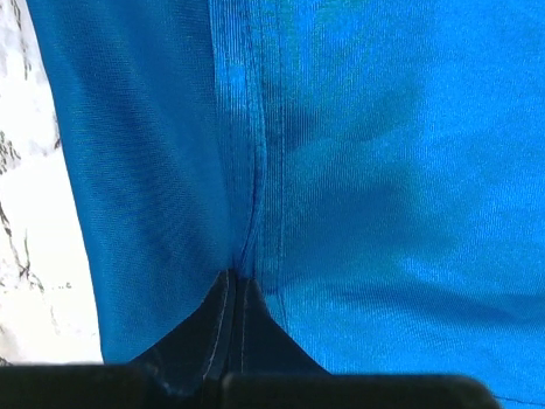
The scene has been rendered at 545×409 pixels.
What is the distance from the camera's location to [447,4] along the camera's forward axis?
0.122 meters

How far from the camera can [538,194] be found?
0.141 m

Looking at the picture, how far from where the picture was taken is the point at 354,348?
16.5 cm

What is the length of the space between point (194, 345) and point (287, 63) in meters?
0.079

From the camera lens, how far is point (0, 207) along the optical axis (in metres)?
0.140

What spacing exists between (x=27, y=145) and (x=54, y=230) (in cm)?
2.8

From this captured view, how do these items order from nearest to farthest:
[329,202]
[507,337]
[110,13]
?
[110,13], [329,202], [507,337]

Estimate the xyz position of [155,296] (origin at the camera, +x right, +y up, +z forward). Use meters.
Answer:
(-0.039, -0.031, 0.151)

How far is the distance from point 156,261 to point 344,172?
2.59 inches

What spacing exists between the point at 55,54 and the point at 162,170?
0.042 m

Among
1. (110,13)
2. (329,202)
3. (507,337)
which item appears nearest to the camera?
(110,13)

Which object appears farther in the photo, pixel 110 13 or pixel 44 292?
pixel 44 292

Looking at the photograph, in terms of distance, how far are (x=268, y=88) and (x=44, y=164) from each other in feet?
0.232

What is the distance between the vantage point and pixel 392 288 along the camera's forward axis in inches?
5.99

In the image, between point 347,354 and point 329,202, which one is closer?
point 329,202

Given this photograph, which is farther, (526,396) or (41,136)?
(526,396)

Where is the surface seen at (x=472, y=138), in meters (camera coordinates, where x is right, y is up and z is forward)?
(0.058, 0.019, 0.135)

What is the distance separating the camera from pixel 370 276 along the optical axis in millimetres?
151

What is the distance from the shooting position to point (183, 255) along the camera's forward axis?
0.146 metres

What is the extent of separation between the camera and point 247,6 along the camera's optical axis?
0.120 metres

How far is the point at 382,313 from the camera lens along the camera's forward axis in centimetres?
15.8

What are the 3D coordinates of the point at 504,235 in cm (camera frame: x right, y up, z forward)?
(7.3, -1.0, 14.5)

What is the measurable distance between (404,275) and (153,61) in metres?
0.101
